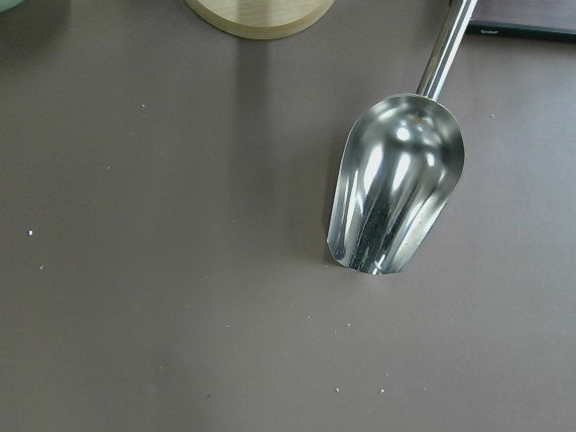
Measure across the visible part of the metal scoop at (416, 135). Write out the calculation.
Actual span ≈ 8.8 cm
Edge pixels: (355, 123), (462, 145)
Apparent span = √((462 − 355)² + (145 − 123)²) = 109 px
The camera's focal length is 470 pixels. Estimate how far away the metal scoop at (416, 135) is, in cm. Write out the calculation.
Distance = focal length × actual span ÷ apparent span = 470 × 8.8 ÷ 109 = 37.9 cm
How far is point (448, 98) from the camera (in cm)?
41.6
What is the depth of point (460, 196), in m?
0.416
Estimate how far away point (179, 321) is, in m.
0.376
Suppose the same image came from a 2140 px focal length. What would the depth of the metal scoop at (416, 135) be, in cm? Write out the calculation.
Distance = focal length × actual span ÷ apparent span = 2140 × 8.8 ÷ 109 = 172.8 cm
